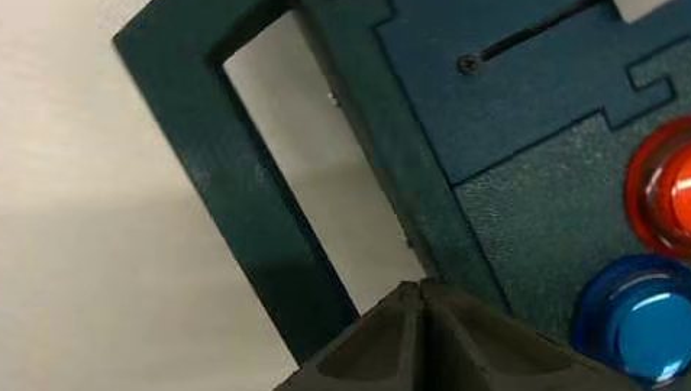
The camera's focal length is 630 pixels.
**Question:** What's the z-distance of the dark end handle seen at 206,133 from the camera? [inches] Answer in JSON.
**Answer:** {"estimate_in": 5.1}

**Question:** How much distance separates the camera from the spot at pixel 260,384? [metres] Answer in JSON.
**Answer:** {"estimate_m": 0.235}

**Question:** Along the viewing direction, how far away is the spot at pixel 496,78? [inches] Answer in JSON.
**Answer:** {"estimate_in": 5.2}

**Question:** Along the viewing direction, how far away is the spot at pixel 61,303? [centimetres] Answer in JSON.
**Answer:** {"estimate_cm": 22.5}

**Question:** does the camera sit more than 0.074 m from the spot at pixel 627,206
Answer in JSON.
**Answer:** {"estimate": true}

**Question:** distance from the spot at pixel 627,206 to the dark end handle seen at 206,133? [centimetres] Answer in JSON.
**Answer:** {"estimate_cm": 9.3}

